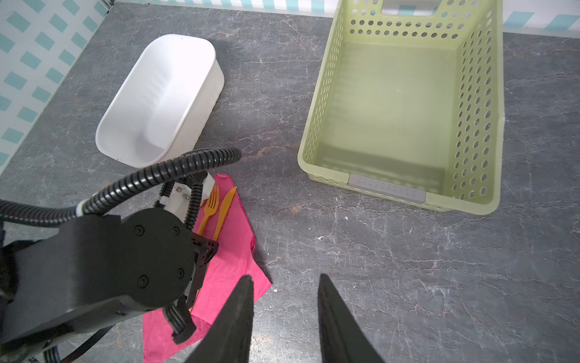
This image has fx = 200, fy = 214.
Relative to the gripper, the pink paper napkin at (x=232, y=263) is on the left.
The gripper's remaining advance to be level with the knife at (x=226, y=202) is 22 cm.
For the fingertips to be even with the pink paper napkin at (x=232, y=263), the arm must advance 16 cm.
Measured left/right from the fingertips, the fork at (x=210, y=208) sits 12 cm to the left.
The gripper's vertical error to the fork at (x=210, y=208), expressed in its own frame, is 11 cm down.
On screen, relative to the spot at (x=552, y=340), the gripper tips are higher.
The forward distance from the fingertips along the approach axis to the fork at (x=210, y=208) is 22 cm.
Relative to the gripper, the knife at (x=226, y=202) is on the left.
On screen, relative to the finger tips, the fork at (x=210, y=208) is higher.
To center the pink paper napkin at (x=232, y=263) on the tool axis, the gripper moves 8 cm to the left and 16 cm down.
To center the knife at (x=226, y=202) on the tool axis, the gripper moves 9 cm to the left and 10 cm down.
